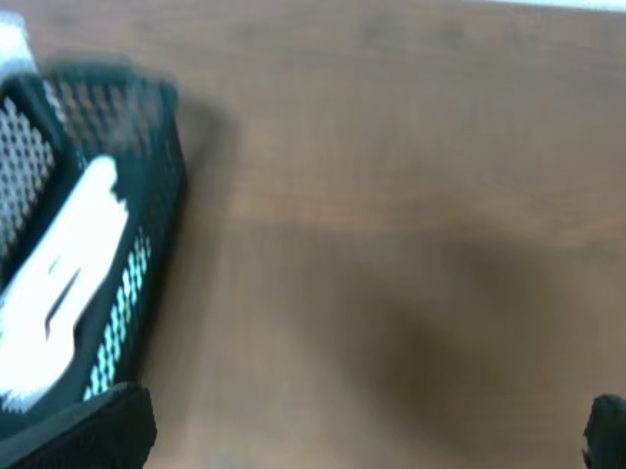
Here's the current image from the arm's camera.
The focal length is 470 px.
Vertical misalignment, gripper frame, to the black basket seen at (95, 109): how much and which way?
up: 1.0 inches
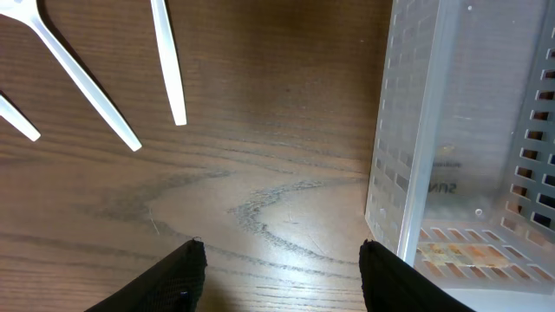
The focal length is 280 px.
Vertical misalignment, gripper frame, to the spoon seen at (26, 16): how much and which way?
up: 2.9 inches
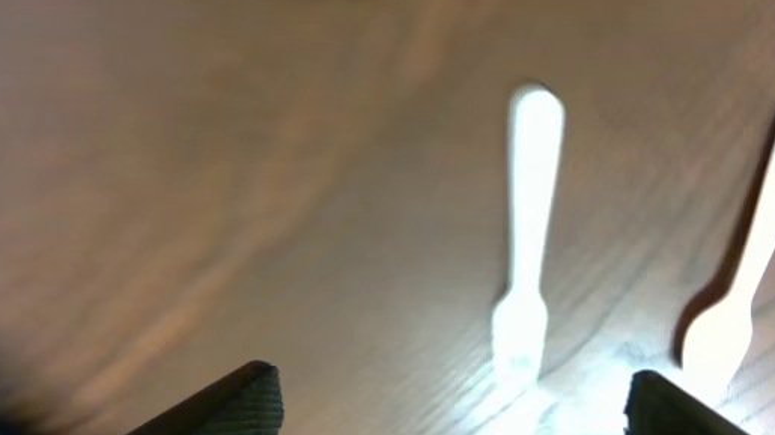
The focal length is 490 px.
Vertical misalignment, gripper frame, to the white plastic handle seen at (536, 121): how much and which way?
up: 0.6 inches
